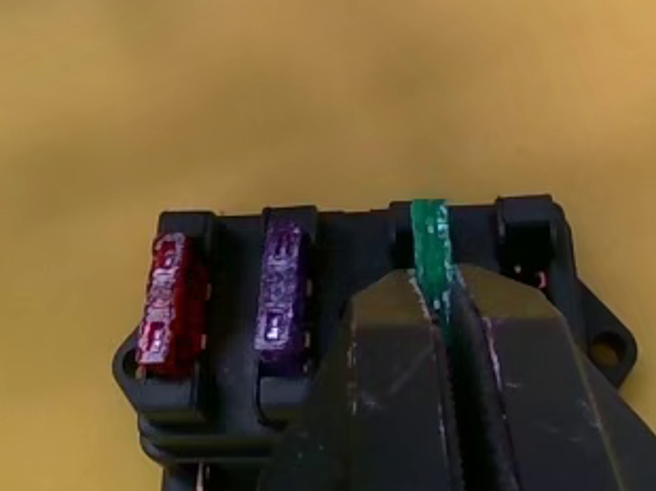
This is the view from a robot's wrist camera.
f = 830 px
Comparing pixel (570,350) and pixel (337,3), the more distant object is pixel (337,3).
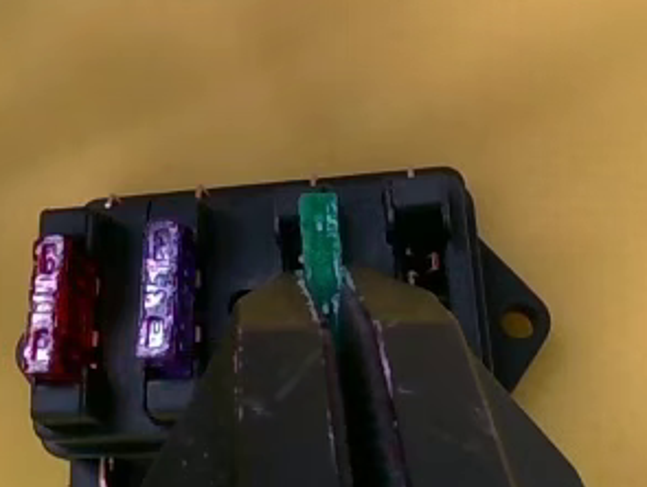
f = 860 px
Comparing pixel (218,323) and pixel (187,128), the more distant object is pixel (187,128).
